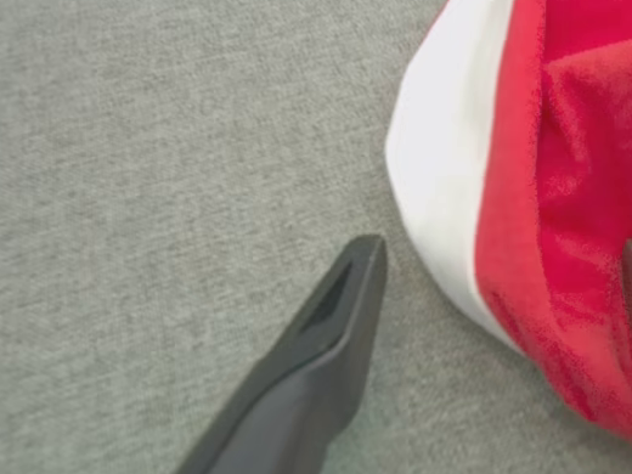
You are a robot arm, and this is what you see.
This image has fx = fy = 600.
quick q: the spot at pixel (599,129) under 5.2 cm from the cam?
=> no
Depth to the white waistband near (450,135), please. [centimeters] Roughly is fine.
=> around 11 cm
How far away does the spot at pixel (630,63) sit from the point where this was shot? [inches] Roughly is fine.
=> around 3 in
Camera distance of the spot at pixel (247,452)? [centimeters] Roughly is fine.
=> around 7 cm
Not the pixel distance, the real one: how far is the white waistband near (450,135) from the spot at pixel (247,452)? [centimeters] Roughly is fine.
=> around 6 cm
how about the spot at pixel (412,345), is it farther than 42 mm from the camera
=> yes
